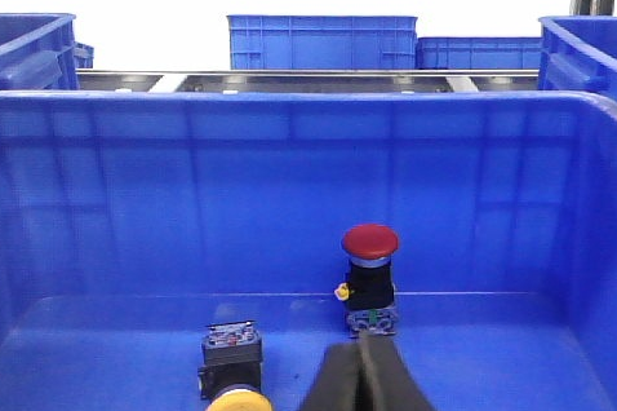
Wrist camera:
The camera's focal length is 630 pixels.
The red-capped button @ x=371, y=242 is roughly 3.5 cm across.
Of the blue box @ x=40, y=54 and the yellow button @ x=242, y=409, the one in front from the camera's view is the yellow button.
